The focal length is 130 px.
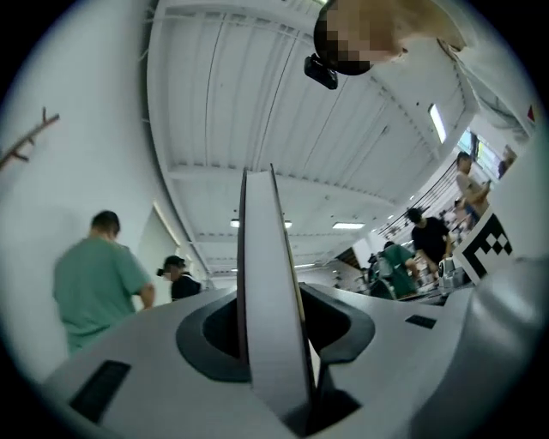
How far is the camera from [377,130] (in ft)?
4.961

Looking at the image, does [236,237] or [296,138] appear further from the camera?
[236,237]

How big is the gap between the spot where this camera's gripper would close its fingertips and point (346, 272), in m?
7.343

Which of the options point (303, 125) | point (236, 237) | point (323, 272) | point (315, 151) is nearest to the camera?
point (303, 125)

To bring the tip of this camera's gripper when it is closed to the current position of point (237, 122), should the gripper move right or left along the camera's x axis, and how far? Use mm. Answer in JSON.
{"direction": "left", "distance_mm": 455}

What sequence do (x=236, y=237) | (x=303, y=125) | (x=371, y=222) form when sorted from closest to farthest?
1. (x=303, y=125)
2. (x=236, y=237)
3. (x=371, y=222)

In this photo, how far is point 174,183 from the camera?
1653 mm

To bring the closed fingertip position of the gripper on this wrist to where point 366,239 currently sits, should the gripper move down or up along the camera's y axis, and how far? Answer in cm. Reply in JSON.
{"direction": "down", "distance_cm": 71.2}

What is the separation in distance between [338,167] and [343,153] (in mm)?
285

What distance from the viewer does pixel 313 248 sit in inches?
194.16

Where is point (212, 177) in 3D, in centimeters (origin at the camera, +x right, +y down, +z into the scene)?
(-87.3, -60.1, 167.0)

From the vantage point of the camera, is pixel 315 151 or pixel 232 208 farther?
pixel 232 208

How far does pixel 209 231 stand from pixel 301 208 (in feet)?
7.484

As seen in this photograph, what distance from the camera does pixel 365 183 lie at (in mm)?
2484

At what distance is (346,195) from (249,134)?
7.320ft

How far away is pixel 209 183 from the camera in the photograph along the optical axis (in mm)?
1919

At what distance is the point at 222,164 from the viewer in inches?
67.68

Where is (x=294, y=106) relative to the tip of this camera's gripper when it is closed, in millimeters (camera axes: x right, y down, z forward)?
(235, -1420, 1134)

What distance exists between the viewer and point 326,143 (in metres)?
1.685

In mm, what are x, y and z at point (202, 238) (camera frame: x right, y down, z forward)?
(-1837, 468, 3019)

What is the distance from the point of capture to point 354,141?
168.2 centimetres

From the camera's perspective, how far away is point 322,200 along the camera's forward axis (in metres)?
2.721

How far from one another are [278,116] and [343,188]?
6.226 ft

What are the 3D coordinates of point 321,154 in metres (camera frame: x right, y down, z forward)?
(0.735, -1.033, 1.833)

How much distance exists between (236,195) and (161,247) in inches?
65.97

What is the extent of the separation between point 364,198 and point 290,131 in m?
2.397

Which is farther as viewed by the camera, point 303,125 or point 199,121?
point 303,125
